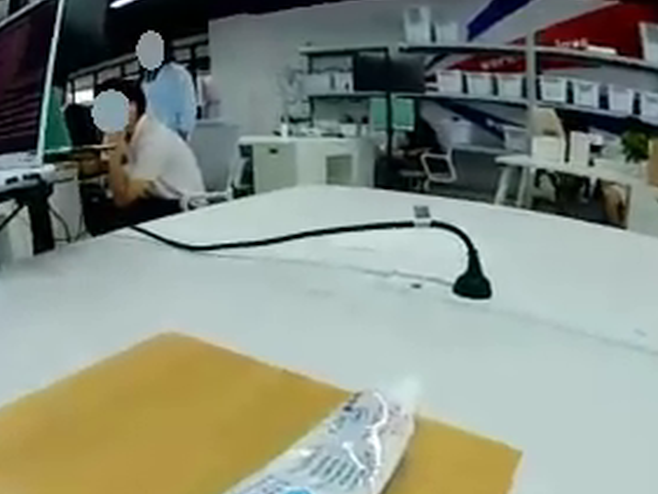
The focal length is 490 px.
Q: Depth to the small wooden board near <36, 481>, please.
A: Looks like 14.5 cm.
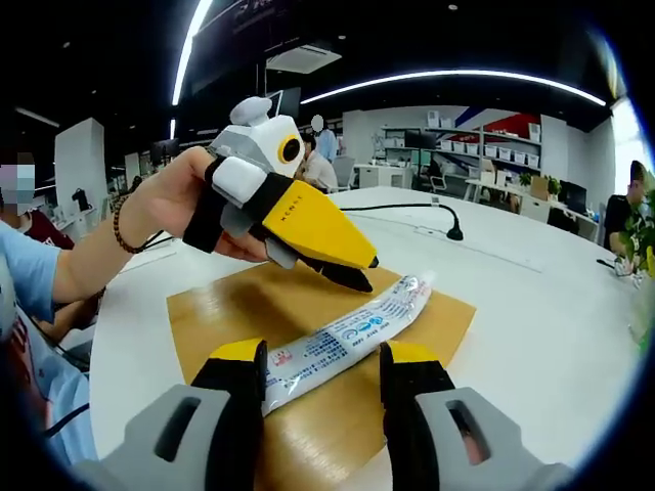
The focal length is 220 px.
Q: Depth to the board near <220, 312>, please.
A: Looks like 15.9 cm.
